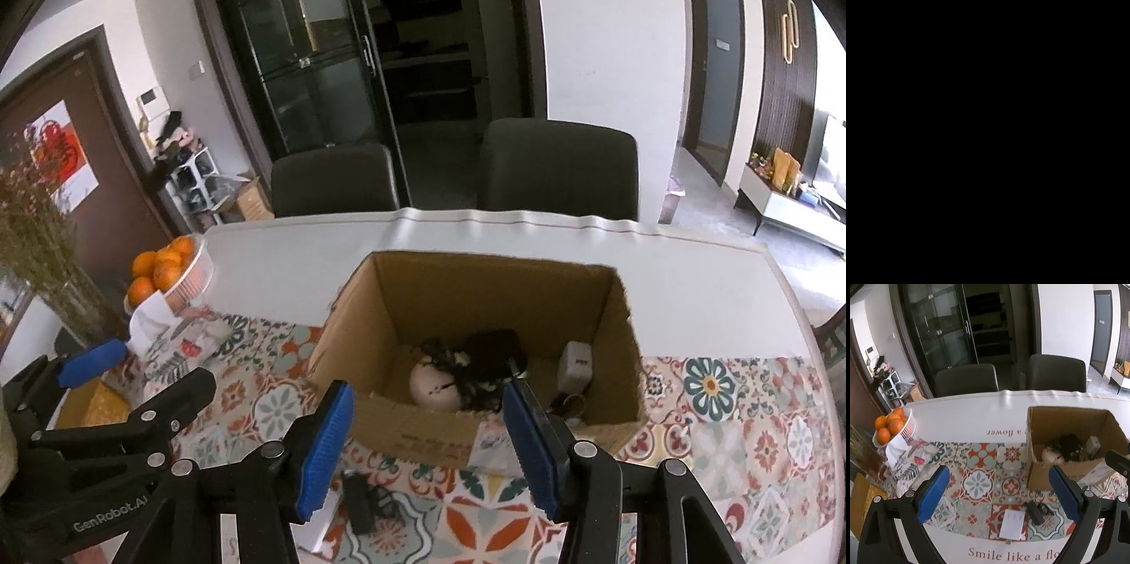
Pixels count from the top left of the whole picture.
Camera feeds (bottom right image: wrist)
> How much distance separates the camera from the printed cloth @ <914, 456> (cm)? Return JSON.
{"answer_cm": 37.3}
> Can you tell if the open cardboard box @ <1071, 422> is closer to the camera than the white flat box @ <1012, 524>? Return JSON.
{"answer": false}
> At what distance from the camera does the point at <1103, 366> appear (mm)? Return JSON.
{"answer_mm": 2218}
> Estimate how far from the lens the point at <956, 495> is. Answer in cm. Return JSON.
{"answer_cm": 32.4}
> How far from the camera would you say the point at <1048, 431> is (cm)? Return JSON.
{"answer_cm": 33.2}
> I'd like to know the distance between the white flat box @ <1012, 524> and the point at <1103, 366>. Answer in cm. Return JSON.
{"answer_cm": 384.9}
